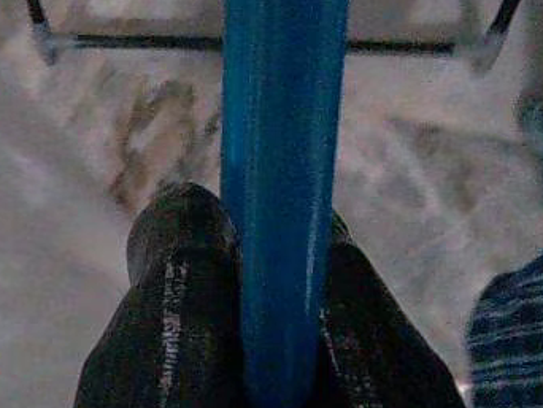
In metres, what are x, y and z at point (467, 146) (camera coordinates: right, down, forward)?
(0.238, -0.072, 0.830)

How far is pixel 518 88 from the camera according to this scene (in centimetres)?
85.9

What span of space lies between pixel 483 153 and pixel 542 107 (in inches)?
3.78

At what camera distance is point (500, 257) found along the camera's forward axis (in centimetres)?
79.5

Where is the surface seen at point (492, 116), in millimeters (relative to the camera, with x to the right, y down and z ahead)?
(273, -110, 845)

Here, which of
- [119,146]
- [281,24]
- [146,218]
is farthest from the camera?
[119,146]

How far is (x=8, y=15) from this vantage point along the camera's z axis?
32.62 inches

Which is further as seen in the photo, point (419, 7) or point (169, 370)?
point (419, 7)

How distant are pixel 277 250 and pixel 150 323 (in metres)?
0.01

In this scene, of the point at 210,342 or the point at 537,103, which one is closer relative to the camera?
the point at 210,342

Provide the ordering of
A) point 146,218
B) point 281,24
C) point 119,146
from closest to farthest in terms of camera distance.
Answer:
1. point 281,24
2. point 146,218
3. point 119,146

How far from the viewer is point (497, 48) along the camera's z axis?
0.83 m

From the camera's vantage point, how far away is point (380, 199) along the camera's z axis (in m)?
0.80

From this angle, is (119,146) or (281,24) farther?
(119,146)

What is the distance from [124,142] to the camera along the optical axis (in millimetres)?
801

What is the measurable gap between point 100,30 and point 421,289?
52.2cm

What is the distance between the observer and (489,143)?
2.738 feet

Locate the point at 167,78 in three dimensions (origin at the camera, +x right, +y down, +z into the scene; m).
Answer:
(-0.136, -0.165, 0.824)

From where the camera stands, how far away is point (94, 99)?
810mm

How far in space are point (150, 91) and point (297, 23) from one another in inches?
31.08

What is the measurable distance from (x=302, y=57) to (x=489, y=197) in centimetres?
79.9

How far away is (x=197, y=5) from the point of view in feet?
2.80
